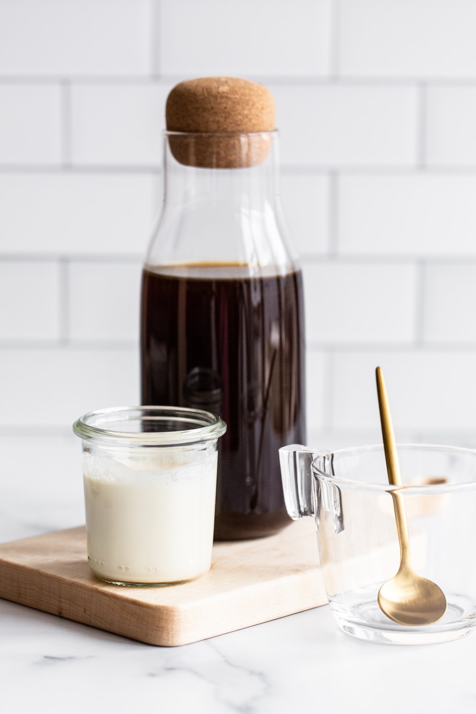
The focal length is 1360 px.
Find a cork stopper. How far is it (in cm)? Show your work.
Location: (220, 121)
Edges: (166, 120), (274, 124)
Span in the image = √((274 - 166)² + (124 - 120)²) = 108 px
Physical span ≈ 5.4 cm
Depth = focal length × physical span / span in the image = 1360 × 5.4 / 108 = 68.0 cm
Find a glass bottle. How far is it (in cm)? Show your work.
Location: (227, 316)
Edges: (210, 133), (252, 536)
Span in the image = √((252 - 210)² + (536 - 133)²) = 405 px
Physical span ≈ 20.6 cm
Depth = focal length × physical span / span in the image = 1360 × 20.6 / 405 = 69.2 cm
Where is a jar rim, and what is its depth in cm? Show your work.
Location: (152, 415)
Edges: (73, 425), (225, 425)
Span in the image = 225 - 73 = 152 px
Physical span ≈ 7.1 cm
Depth = focal length × physical span / span in the image = 1360 × 7.1 / 152 = 63.5 cm
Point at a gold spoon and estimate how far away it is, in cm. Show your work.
Location: (405, 583)
Edges: (377, 367), (416, 624)
Span in the image = √((416 - 377)² + (624 - 367)²) = 260 px
Physical span ≈ 11.2 cm
Depth = focal length × physical span / span in the image = 1360 × 11.2 / 260 = 58.6 cm
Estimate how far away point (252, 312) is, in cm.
68.7
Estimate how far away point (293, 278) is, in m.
0.71
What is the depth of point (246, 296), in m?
0.69
